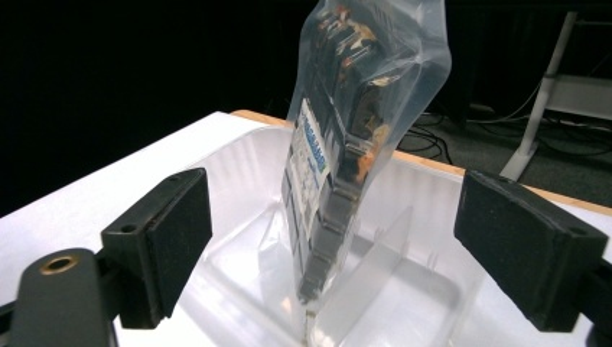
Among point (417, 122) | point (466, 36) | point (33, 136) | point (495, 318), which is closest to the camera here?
point (495, 318)

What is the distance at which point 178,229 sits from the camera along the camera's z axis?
0.253 ft

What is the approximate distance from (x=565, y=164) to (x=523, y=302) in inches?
68.04

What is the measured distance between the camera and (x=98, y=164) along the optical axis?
3.482 feet

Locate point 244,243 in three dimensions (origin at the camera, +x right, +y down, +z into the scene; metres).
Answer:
(-0.061, 0.071, 0.316)

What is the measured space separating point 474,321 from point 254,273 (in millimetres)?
179

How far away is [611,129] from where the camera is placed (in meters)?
1.46

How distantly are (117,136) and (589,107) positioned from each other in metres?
1.77

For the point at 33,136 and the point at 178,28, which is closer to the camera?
the point at 33,136

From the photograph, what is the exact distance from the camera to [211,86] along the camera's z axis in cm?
132.8

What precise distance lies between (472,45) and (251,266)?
4.715ft

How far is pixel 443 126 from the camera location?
1.77 metres

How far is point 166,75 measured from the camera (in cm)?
116.6

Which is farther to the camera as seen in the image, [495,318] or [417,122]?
[417,122]

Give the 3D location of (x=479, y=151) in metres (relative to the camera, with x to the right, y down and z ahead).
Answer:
(0.863, -0.109, 1.545)

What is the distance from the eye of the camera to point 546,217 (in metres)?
0.07

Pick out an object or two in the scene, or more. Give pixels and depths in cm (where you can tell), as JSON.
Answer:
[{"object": "divided tray", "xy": [425, 288], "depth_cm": 25.1}, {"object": "bag", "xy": [347, 145]}]

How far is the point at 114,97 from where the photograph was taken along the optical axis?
104.5 centimetres
